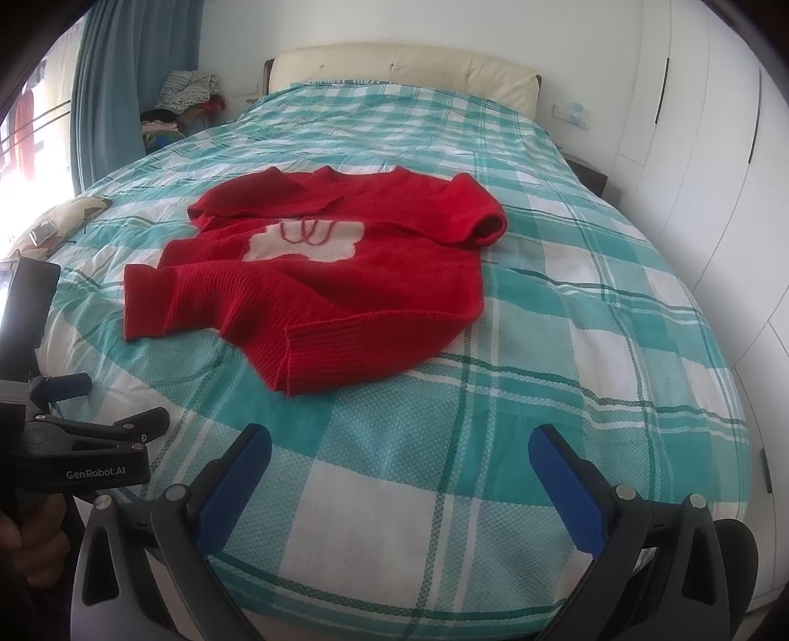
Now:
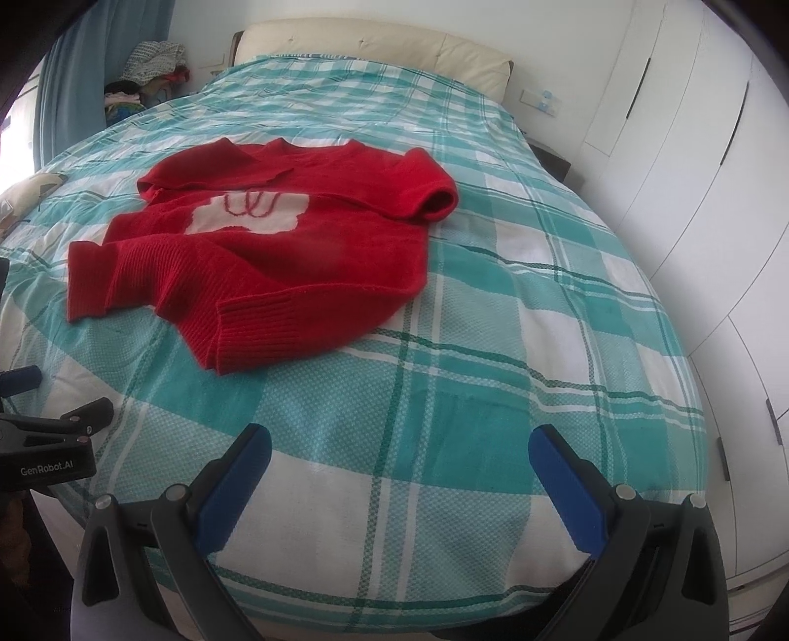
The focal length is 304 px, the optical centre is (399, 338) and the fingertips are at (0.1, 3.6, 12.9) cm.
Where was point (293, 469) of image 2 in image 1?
[361, 486]
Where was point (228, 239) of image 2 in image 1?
[290, 267]
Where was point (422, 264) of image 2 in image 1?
[478, 289]
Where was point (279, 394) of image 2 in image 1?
[348, 416]
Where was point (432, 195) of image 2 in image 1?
[482, 220]
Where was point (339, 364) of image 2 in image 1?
[406, 386]
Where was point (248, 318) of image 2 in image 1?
[316, 343]
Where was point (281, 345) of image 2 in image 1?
[351, 369]
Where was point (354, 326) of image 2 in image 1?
[419, 350]
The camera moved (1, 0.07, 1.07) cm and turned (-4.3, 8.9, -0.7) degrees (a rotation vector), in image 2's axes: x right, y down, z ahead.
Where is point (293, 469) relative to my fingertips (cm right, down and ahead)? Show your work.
Match in image 1: (361, 486)
Lens distortion: too large to triangulate
Depth by eye: about 14.2 cm
Right of the camera: about -5.5 cm
Down from the camera: about 6.9 cm
Offset = (right, down, depth) - fingertips = (-5.5, 6.9, 14.2) - (0.1, 3.6, 12.9) = (-5.6, 3.3, 1.3) cm
Between the fingers? no
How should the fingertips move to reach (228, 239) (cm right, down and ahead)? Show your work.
Match in image 1: (290, 267)
Lens distortion: too large to triangulate
Depth by eye: about 19.5 cm
Right of the camera: about -12.9 cm
Down from the camera: about -7.5 cm
Offset = (right, down, depth) - fingertips = (-12.9, -7.5, 19.5) - (0.1, 3.6, 12.9) = (-13.0, -11.1, 6.6) cm
Between the fingers? no
